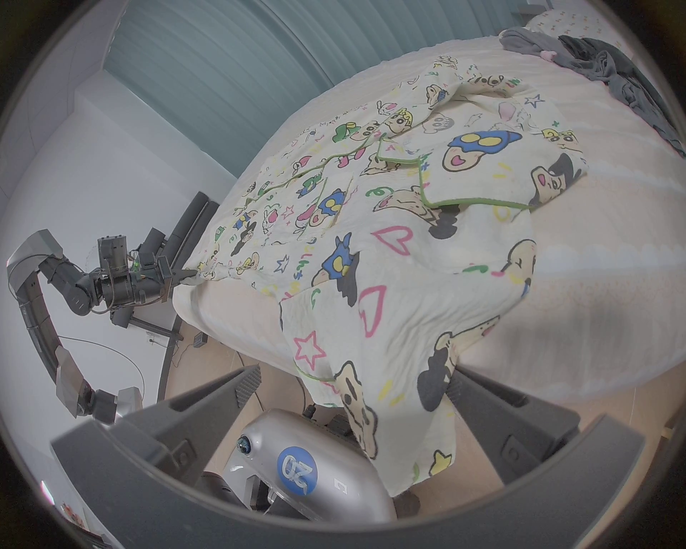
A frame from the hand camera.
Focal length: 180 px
Between point 329,166 and point 213,221, how much farther out is the latter?

~0.413 m.

Tell me the distance from the camera to point 268,115.

~1.297 m.

what depth is point 430,179 at

~0.110 m.

Tell me the distance from the viewpoint to point 332,232.

~0.150 m.

How far does point 277,222 lie from the point of view of this shot?

~0.234 m.

Compute the depth of point 306,122 in camera coordinates.

~0.572 m.

